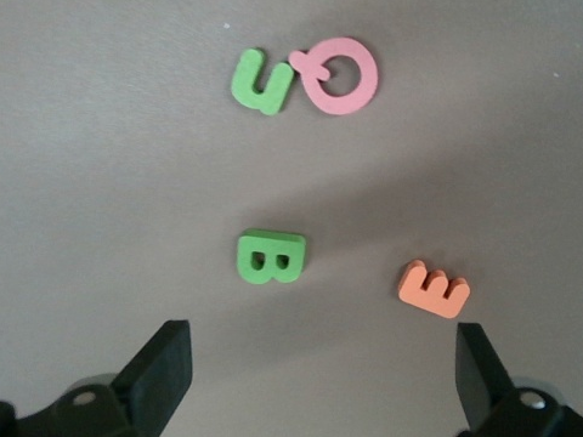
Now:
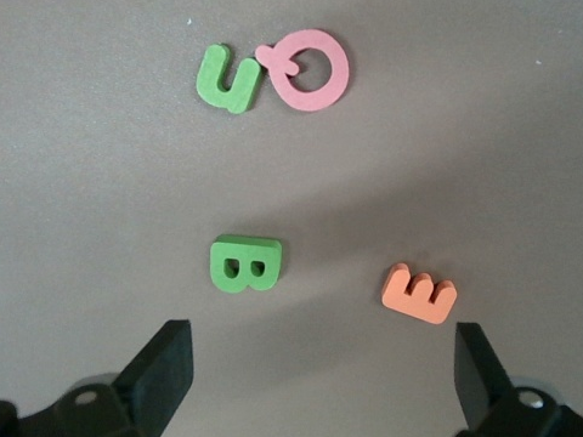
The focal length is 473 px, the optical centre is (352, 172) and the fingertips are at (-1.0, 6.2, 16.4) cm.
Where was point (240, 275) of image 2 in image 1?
[266, 268]
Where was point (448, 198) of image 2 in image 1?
[465, 200]
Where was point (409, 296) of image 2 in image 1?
[425, 292]
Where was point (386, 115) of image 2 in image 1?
[410, 120]
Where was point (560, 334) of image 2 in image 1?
[565, 332]
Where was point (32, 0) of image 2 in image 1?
[76, 1]
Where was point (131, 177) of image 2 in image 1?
[164, 172]
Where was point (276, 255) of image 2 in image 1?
[300, 250]
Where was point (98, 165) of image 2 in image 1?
[133, 159]
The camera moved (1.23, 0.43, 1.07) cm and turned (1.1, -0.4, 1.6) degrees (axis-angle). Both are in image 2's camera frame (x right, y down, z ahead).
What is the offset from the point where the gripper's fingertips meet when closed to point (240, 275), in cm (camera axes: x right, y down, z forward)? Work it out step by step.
Same point in image 1: (266, 268)
Lens distortion: small
Without the rotation = (266, 268) rotated by (-1.1, 0.4, -1.6) degrees = (272, 280)
Parallax in x = 272 - 240 = 32 px
Pixels from centre = 272 - 352 = -80 px
Depth = (focal length * move right - pixels from centre * move ahead) / parallax = (473 * 1.23 - (-80) * 1.07) / 32 = (581.79 - (-85.6)) / 32 = 667.39 / 32 = 20.9 cm
Right of the camera = (x - centre x) * depth / focal length = (240 - 352) * 20.9 / 473 = -4.9 cm
Down from the camera = (y - centre y) * depth / focal length = (275 - 172) * 20.9 / 473 = 4.6 cm
Offset = (right, down, depth) - fingertips = (-4.9, 4.6, 20.9) - (-1.0, 6.2, 16.4) = (-3.9, -1.6, 4.5) cm
If I closed now, would that point be between the fingertips? no
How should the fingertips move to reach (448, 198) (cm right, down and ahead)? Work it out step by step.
Same point in image 1: (465, 200)
Lens distortion: small
Without the rotation = (465, 200) rotated by (-1.1, 0.4, -1.6) degrees = (470, 206)
Parallax in x = 470 - 448 = 22 px
Pixels from centre = 470 - 352 = 118 px
Depth = (focal length * move right - pixels from centre * move ahead) / parallax = (473 * 1.23 - 118 * 1.07) / 22 = (581.79 - 126.26) / 22 = 455.53 / 22 = 20.7 cm
Right of the camera = (x - centre x) * depth / focal length = (448 - 352) * 20.7 / 473 = 4.2 cm
Down from the camera = (y - centre y) * depth / focal length = (198 - 172) * 20.7 / 473 = 1.1 cm
Offset = (right, down, depth) - fingertips = (4.2, 1.1, 20.7) - (-1.0, 6.2, 16.4) = (5.2, -5.1, 4.3) cm
If I closed now, would that point be between the fingertips? no
